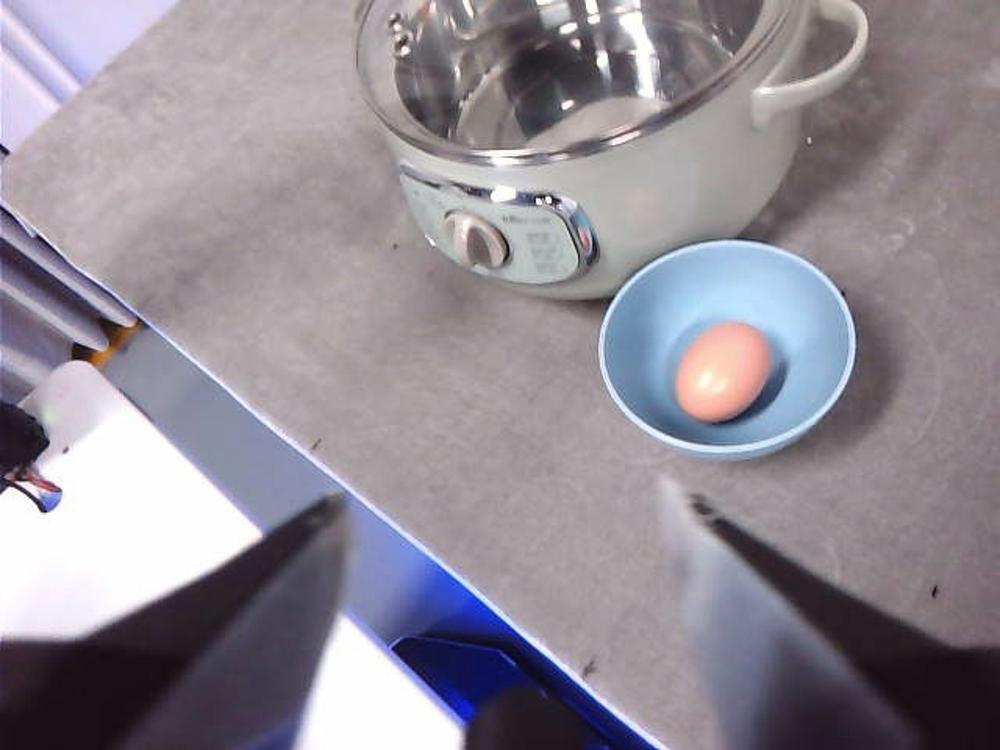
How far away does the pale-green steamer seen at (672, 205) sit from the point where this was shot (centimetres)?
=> 36.1 centimetres from the camera.
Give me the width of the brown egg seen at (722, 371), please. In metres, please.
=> Around 0.057 metres across.
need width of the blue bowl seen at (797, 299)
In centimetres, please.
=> Around 12.0 centimetres, I'd say.
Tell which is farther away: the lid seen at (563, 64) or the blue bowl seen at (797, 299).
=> The more distant is the lid.
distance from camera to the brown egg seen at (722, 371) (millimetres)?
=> Around 357 millimetres.
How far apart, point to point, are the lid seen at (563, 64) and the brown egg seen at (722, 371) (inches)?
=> About 10.5 inches.
